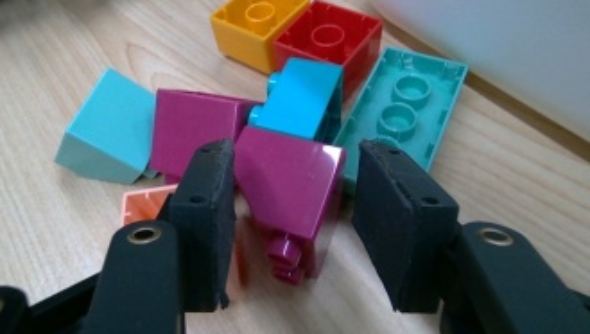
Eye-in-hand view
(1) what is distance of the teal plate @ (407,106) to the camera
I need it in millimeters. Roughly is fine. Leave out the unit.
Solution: 141
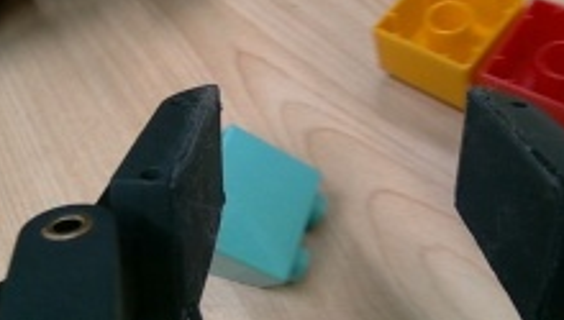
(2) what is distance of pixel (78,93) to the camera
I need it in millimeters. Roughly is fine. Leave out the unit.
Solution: 212
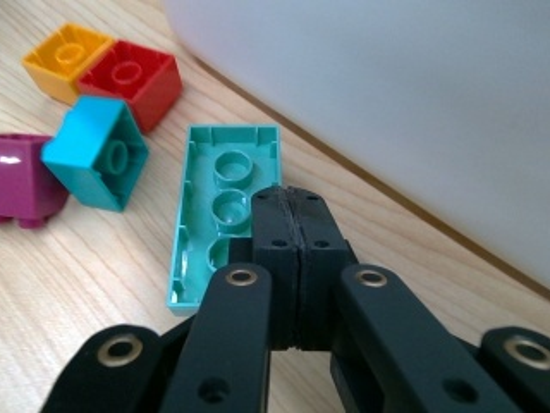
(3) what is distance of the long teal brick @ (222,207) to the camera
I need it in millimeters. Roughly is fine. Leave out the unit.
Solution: 130
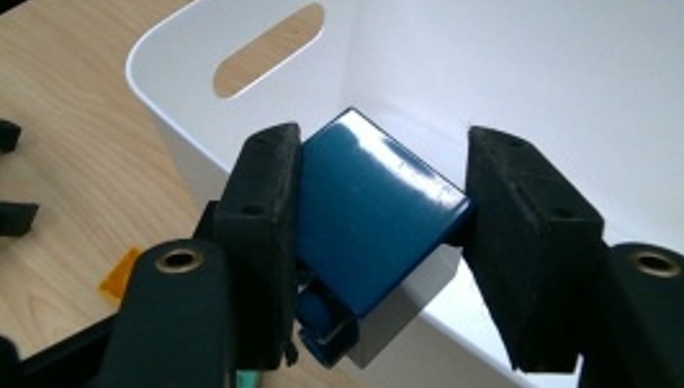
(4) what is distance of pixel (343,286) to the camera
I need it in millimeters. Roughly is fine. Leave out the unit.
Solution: 90
